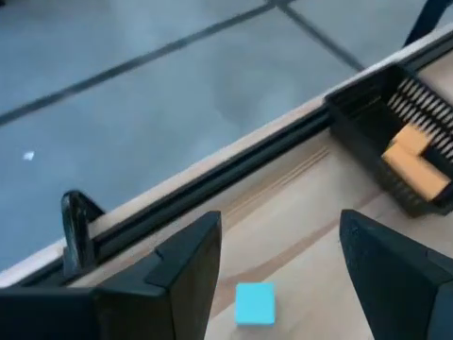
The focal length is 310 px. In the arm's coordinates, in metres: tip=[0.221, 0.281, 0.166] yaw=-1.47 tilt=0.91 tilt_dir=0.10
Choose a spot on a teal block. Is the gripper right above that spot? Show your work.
Teal block: pixel (255, 304)
Spot straight below the gripper: (270, 301)
Gap right in the picture: about -0.011 m
Gap up in the picture: about -0.002 m
Picture right, in the arm's axes = (cos(yaw), sin(yaw)) = (cos(-1.47), sin(-1.47)) = (0.101, -0.995)
Picture up, in the arm's axes = (-sin(yaw), cos(yaw)) = (0.995, 0.101)
Move = gap right * picture right + gap up * picture up = -0.011 * (0.101, -0.995) + (-0.002) * (0.995, 0.101) = (-0.003, 0.011) m
Target = tip + move = (0.221, 0.281) + (-0.003, 0.011) = (0.218, 0.292) m
Length of the move = sqrt((-0.003)^2 + 0.011^2) = 0.011 m
Lined up (within 0.02 m)? 0.011 < 0.02, so yes
